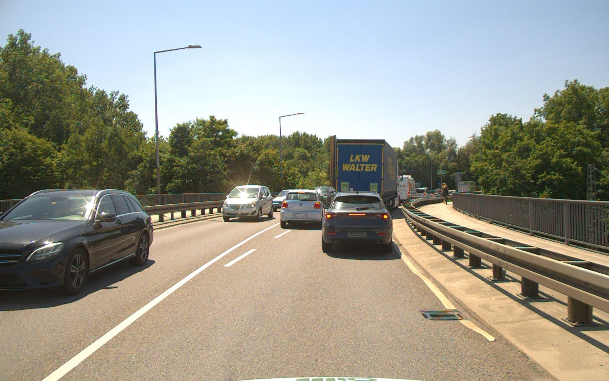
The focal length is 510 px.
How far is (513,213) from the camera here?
15863 millimetres

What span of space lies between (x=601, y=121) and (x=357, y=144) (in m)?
64.5

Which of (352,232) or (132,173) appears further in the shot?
(132,173)

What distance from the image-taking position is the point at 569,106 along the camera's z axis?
74592 mm

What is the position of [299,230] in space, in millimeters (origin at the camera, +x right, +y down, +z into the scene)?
(-385, 1527, 19025)

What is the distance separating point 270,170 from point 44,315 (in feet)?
153

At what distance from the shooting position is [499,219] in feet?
57.8

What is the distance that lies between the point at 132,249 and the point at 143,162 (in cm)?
5354

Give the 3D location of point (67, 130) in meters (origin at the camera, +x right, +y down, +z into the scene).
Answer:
(-32.65, -7.26, 69.04)

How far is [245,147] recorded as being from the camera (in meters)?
55.2

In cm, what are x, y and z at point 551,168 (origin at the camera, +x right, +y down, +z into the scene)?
(2915, -213, 6175)

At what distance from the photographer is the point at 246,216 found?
76.5 ft

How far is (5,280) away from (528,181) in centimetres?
5871

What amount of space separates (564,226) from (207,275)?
27.2 ft

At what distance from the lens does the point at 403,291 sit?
789 centimetres

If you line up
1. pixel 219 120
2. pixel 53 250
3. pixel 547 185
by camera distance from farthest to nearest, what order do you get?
pixel 547 185 → pixel 219 120 → pixel 53 250

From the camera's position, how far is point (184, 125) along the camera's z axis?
5240cm

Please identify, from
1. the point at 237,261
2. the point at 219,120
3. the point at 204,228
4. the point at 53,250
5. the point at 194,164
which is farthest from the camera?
the point at 219,120

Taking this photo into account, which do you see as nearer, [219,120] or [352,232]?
[352,232]

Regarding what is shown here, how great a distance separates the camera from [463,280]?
829cm

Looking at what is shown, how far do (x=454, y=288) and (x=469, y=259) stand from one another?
2650 millimetres

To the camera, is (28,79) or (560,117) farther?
(560,117)

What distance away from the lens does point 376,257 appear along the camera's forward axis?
1188cm
